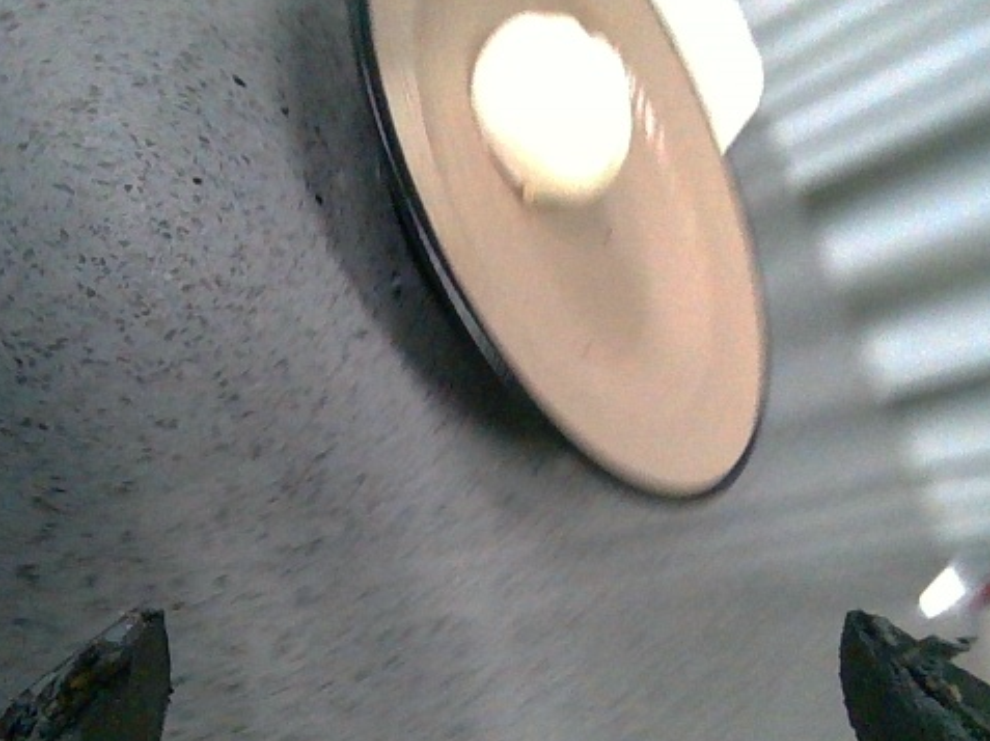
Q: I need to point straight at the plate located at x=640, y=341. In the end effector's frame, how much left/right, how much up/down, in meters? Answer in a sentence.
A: The alignment correction needed for the plate located at x=640, y=341 in gripper coordinates is 0.076 meters right and 0.053 meters down.
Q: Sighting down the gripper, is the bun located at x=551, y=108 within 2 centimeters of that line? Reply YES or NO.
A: NO
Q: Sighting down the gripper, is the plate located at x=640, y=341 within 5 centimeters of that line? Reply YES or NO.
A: NO
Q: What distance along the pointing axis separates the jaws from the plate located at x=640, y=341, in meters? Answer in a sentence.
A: The approach depth from the fingertips to the plate located at x=640, y=341 is about 0.223 meters.
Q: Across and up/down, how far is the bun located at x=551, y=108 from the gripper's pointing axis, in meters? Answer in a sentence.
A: Aligning the claw with the bun located at x=551, y=108 in gripper coordinates takes 0.030 meters right and 0.035 meters up.
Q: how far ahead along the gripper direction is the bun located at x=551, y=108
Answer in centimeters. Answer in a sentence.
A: The approach-axis offset between the TCP and the bun located at x=551, y=108 is 19.1 centimeters.
